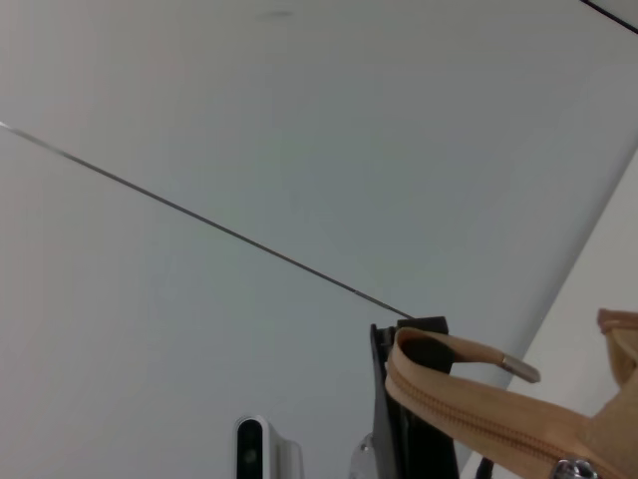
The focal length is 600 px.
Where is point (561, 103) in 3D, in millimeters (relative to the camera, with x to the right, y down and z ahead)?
(262, -153, 675)

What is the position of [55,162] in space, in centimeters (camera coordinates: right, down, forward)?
(-28.8, -8.4, 64.8)

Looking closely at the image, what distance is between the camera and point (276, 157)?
2.190ft

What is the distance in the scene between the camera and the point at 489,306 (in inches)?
28.08

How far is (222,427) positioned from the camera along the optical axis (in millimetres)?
710

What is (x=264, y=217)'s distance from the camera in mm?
678

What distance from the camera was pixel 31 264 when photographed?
66.3 cm

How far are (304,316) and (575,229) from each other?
0.33 meters

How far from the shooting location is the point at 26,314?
2.201 feet

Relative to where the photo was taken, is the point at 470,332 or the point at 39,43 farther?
the point at 470,332

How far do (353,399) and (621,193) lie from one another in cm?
38.1

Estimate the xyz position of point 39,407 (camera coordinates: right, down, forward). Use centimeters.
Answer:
(-32.2, 18.8, 68.7)

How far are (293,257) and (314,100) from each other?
177mm

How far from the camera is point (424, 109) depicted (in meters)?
0.67

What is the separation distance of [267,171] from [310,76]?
112 mm

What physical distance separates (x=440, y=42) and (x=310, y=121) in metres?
0.16

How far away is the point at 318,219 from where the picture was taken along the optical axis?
68.3cm

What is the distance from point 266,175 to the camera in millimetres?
670

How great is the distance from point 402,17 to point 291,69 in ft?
0.43
